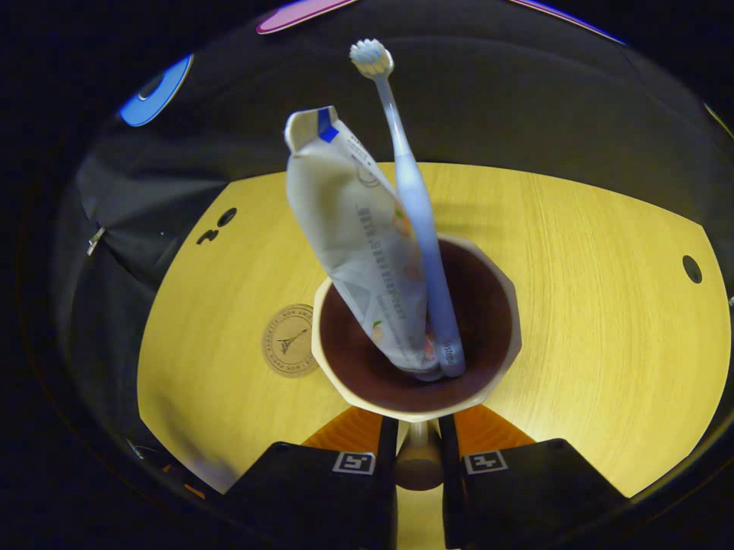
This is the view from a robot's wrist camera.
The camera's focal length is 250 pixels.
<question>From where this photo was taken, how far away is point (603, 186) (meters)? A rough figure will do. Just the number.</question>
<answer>0.22</answer>
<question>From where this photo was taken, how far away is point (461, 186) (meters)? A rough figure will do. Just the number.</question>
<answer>0.32</answer>
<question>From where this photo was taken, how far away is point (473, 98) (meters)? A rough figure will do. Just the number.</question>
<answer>0.18</answer>
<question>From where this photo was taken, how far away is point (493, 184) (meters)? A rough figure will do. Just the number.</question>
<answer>0.30</answer>
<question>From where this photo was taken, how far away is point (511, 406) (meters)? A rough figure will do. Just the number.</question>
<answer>0.16</answer>
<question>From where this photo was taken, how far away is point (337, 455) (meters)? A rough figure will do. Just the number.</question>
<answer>0.06</answer>
